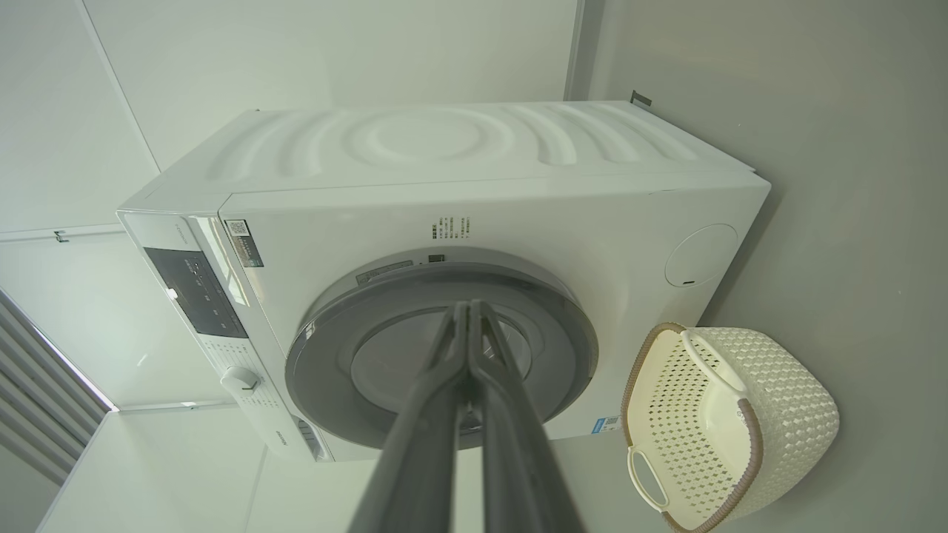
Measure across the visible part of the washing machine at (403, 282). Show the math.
Actual size ~ 75.0 cm
Endpoints: (162, 290), (723, 272)
Size in the image = sqrt((723 - 162)**2 + (290 - 272)**2) = 561 px
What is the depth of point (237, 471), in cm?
130.6
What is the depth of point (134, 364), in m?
1.319
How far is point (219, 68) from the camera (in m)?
0.820
